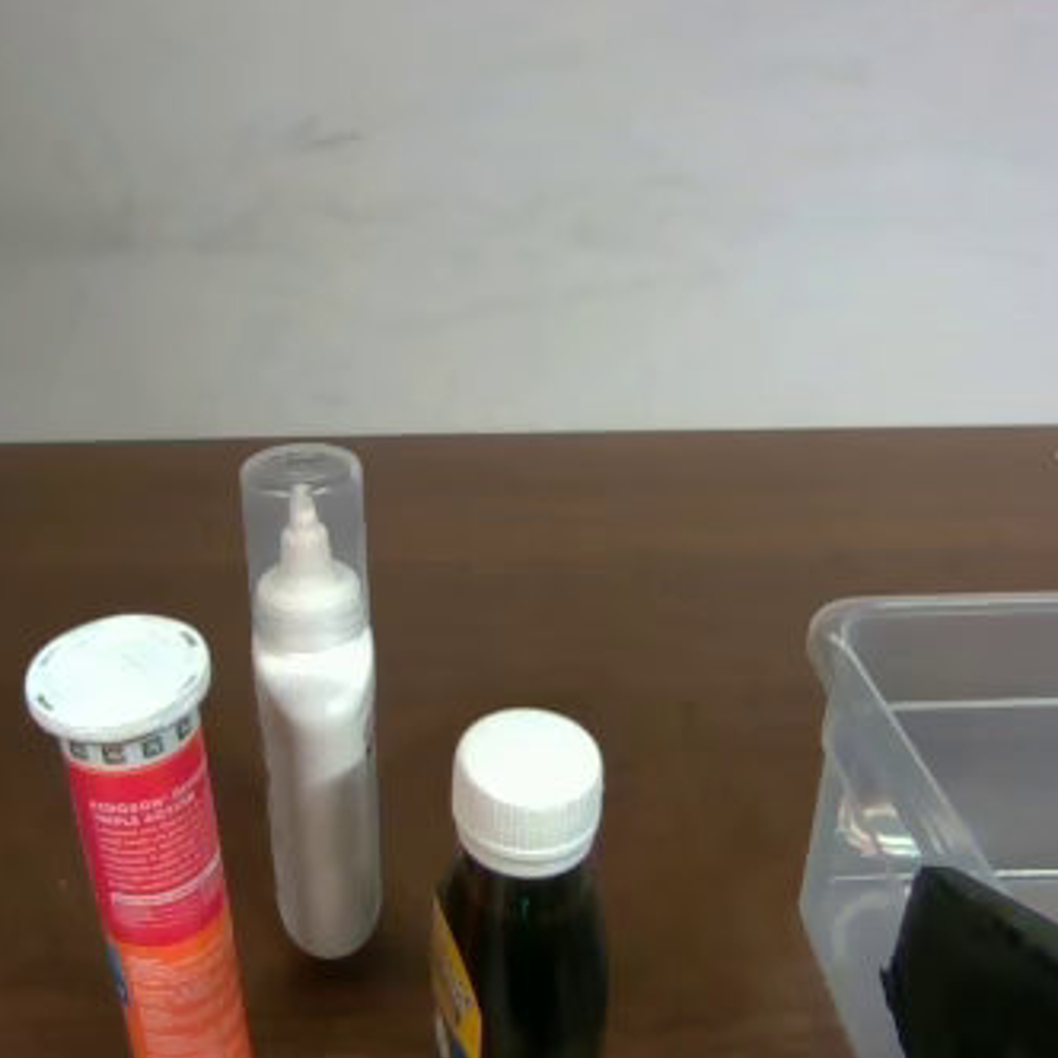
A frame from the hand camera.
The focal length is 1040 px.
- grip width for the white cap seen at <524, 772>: 0.028 meters.
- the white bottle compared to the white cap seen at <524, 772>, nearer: The white cap.
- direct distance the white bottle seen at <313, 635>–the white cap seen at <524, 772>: 0.074 meters.
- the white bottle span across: 0.028 meters.
